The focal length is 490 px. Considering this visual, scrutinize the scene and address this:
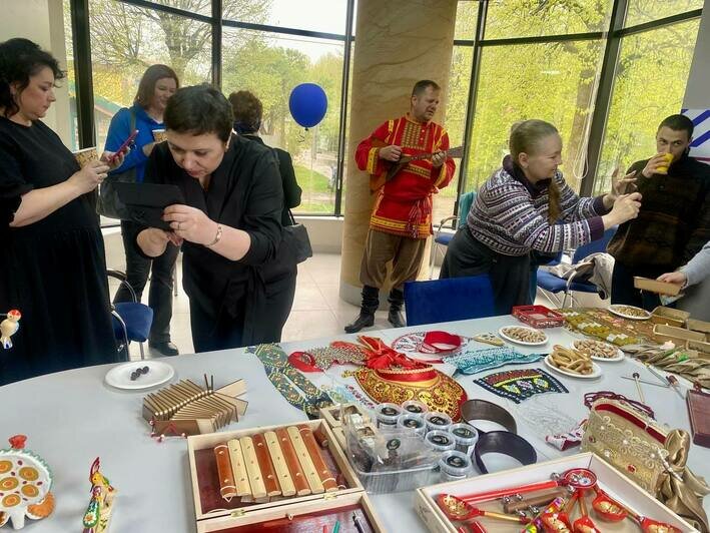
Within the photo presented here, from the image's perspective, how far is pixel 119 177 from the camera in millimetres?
2799

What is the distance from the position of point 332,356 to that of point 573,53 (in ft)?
15.1

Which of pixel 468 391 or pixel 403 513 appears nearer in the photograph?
pixel 403 513

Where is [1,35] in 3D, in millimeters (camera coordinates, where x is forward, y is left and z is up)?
(2799, 2014, 1315)

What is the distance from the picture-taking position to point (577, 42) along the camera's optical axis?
4.80 metres

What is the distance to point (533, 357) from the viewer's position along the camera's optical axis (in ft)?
5.65

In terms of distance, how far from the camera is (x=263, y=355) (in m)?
1.57

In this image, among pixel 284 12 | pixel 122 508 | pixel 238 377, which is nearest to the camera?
pixel 122 508

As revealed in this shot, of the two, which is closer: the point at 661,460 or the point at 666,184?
the point at 661,460

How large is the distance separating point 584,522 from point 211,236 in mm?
1159

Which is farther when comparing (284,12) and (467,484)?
(284,12)

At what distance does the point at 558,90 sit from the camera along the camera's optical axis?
497 centimetres

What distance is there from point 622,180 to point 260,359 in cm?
207

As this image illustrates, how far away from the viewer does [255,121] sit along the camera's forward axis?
2.83 m

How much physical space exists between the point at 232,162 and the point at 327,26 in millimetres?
4609

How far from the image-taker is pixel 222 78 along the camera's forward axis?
17.7 feet

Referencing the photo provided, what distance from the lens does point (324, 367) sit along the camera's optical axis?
5.02 feet

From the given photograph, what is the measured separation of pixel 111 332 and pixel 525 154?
1.91 m

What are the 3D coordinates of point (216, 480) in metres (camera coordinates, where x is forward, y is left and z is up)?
(1.00, 0.28, -0.43)

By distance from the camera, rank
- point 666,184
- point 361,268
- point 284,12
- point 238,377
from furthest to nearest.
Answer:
point 284,12 > point 361,268 > point 666,184 > point 238,377

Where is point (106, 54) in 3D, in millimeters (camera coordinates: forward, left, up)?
(4340, 2194, 1871)

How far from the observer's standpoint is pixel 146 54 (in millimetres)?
4680

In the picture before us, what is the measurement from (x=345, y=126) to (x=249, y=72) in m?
1.26
